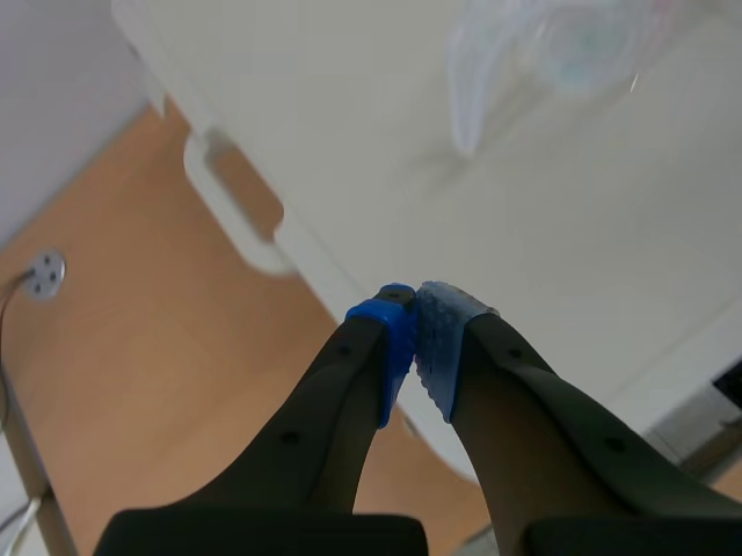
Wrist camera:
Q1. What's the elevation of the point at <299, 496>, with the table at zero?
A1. around 19.2 centimetres

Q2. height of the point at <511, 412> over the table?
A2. around 16.0 centimetres

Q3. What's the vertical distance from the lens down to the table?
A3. around 25.1 centimetres

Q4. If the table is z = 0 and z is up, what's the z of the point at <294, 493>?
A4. around 19.2 centimetres

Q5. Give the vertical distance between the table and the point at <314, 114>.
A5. around 0.0 centimetres

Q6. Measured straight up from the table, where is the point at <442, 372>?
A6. around 13.3 centimetres

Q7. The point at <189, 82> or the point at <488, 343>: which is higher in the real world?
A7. the point at <488, 343>

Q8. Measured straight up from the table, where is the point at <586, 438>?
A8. around 17.4 centimetres

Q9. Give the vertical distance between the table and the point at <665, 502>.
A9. around 18.2 centimetres

